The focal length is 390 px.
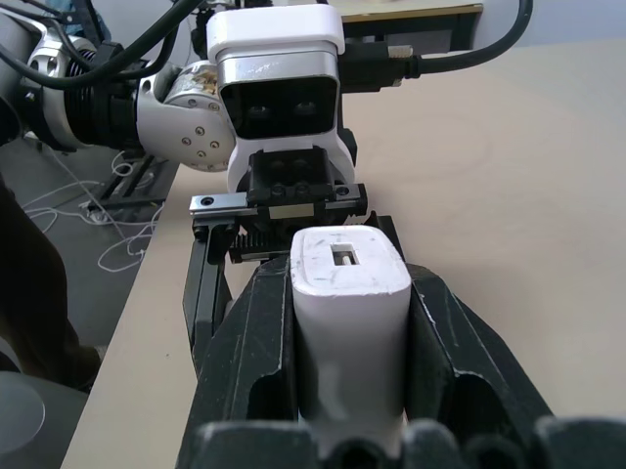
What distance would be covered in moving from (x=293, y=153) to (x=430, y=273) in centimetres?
11.7

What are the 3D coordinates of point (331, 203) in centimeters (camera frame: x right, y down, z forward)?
(1.0, -1.3, 16.6)

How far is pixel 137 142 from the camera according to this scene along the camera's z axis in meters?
0.252

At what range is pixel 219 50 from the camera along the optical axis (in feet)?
0.432

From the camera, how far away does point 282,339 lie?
0.061 meters

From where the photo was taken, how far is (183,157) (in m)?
0.257

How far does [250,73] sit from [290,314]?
3.87 inches

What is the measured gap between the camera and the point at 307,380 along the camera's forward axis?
0.073m

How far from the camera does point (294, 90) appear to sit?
0.142 meters

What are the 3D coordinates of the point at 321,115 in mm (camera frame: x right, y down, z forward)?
(6, -49, 161)

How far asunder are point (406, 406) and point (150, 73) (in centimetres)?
22.0

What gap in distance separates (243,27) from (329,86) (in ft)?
0.117

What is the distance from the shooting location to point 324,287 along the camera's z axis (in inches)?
2.67

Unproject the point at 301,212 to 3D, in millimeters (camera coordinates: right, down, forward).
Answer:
(-3, -9, 168)

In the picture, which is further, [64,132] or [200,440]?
[64,132]

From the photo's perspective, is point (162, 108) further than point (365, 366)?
Yes

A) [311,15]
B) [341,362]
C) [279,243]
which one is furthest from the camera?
[279,243]

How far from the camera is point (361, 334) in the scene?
6.8cm

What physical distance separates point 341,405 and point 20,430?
0.292 meters

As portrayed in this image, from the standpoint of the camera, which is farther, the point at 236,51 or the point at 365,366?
the point at 236,51

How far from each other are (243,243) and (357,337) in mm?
123

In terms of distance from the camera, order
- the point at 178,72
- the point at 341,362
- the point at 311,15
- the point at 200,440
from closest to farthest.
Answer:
the point at 200,440 < the point at 341,362 < the point at 311,15 < the point at 178,72

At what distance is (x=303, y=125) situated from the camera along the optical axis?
0.167 m
